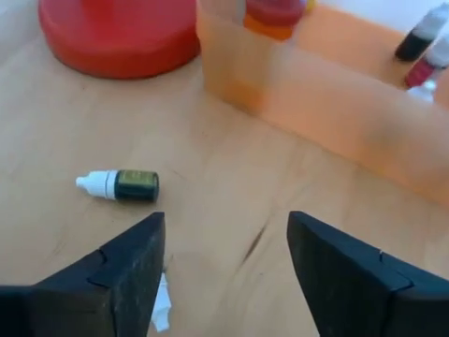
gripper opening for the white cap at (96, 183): 1.4 cm
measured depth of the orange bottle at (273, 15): 18.6 cm
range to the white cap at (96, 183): 17.5 cm
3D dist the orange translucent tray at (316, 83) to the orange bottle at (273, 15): 5.0 cm
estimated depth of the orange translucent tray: 18.4 cm
